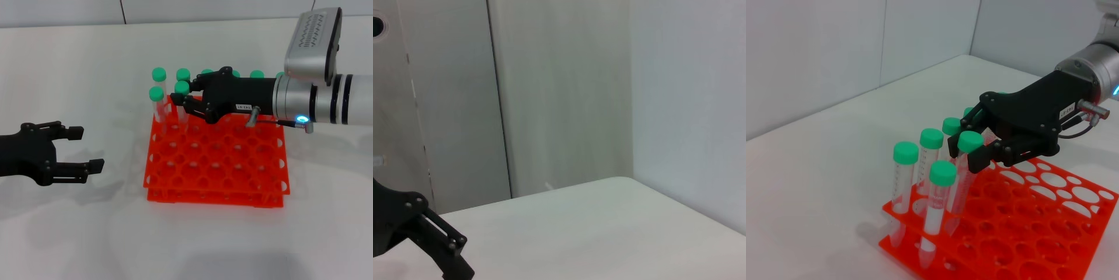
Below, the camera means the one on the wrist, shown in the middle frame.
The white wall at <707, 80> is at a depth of 1.9 ft.
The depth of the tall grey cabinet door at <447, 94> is 7.0 ft.
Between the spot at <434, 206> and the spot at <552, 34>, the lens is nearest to the spot at <552, 34>.
